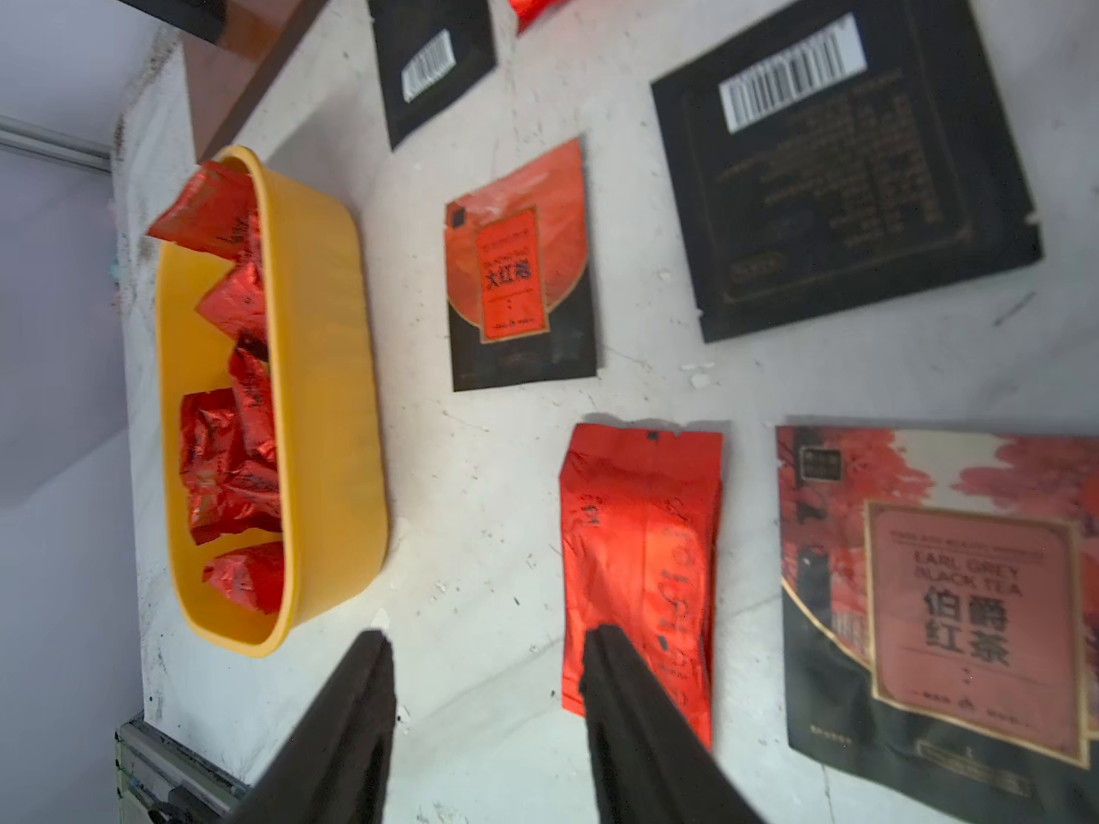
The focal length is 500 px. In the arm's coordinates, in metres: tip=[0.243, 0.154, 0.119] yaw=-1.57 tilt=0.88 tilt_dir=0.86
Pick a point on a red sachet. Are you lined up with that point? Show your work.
Red sachet: at (642, 545)
Going straight down, the gripper lands at: (673, 555)
Offset right in the image: about -0.010 m
Offset up in the image: about 0.002 m
Image right, in the arm's axes = (cos(yaw), sin(yaw)) = (cos(-1.57), sin(-1.57)) = (0.001, -1.000)
Image up, in the arm's axes = (-sin(yaw), cos(yaw)) = (1.000, 0.001)
Move = offset right * image right + offset up * image up = -0.010 * (0.001, -1.000) + 0.002 * (1.000, 0.001) = (0.002, 0.010) m
Target = tip + move = (0.243, 0.154) + (0.002, 0.010) = (0.245, 0.164) m
Length of the move = sqrt(0.002^2 + 0.010^2) = 0.010 m
Lined up (within 0.02 m)? 0.010 < 0.02, so yes
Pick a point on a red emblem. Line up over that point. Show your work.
Red emblem: at (974, 591)
Going straight down, the gripper lands at: (673, 555)
Offset right in the image: about 0.070 m
Offset up in the image: about 0.003 m
Image right, in the arm's axes = (cos(yaw), sin(yaw)) = (cos(-1.57), sin(-1.57)) = (0.001, -1.000)
Image up, in the arm's axes = (-sin(yaw), cos(yaw)) = (1.000, 0.001)
Move = offset right * image right + offset up * image up = 0.070 * (0.001, -1.000) + 0.003 * (1.000, 0.001) = (0.003, -0.070) m
Target = tip + move = (0.243, 0.154) + (0.003, -0.070) = (0.246, 0.084) m
Length of the move = sqrt(0.003^2 + (-0.070)^2) = 0.070 m
Already lined up (within 0.02 m)? 0.070 >= 0.02, so no
